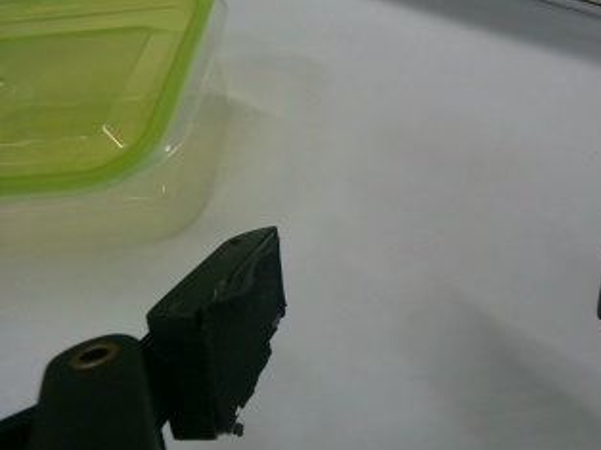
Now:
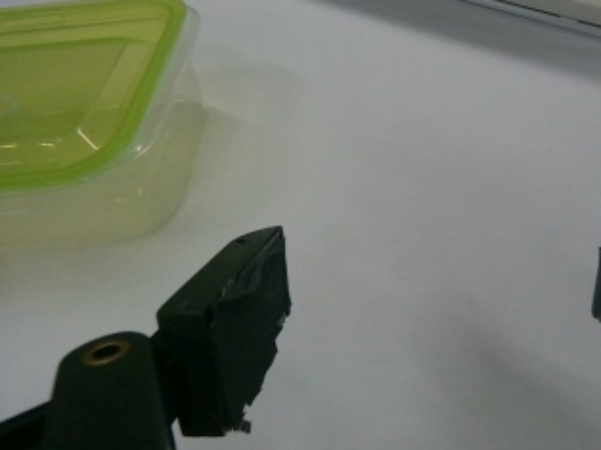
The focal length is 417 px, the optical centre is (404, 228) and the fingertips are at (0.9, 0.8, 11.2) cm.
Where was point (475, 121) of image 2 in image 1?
[512, 119]
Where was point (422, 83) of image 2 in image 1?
[454, 77]
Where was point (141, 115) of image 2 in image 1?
[169, 113]
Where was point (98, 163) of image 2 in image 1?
[126, 165]
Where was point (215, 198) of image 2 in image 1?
[241, 197]
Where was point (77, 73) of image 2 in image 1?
[99, 65]
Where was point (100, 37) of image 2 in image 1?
[123, 27]
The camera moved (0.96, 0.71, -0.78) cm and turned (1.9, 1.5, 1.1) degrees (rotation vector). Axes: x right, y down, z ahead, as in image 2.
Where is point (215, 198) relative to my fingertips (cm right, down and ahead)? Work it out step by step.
In image 1: (241, 197)
Lens distortion: small
Corrected for the turn = (241, 197) rotated by (-1.9, -1.5, -1.1) degrees = (228, 214)
Shift in y = 214 - 198 = 16 px
Pixels from centre = 214 - 228 = -14 px
Depth = (focal length * move down - pixels from centre * move ahead) / shift = (417 * 0.71 - (-14) * (-0.78)) / 16 = (296.07 - 10.92) / 16 = 285.15 / 16 = 17.8 cm
Right of the camera = (x - centre x) * depth / focal length = (215 - 404) * 17.8 / 417 = -8.1 cm
Down from the camera = (y - centre y) * depth / focal length = (198 - 228) * 17.8 / 417 = -1.3 cm
From the fingertips = (right, down, depth) - fingertips = (-8.1, -1.3, 17.8) - (0.9, 0.8, 11.2) = (-9.0, -2.1, 6.6) cm
Is that point where the fingertips would close? no
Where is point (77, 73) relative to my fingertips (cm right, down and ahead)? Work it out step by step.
In image 1: (99, 65)
Lens distortion: small, but the point shifts too little to triangulate reliably
Depth ≈ 20.8 cm
Right of the camera ≈ -16.5 cm
Down from the camera ≈ -7.8 cm
From the fingertips = (right, down, depth) - fingertips = (-16.5, -7.8, 20.8) - (0.9, 0.8, 11.2) = (-17.4, -8.6, 9.6) cm
Is that point where the fingertips would close? no
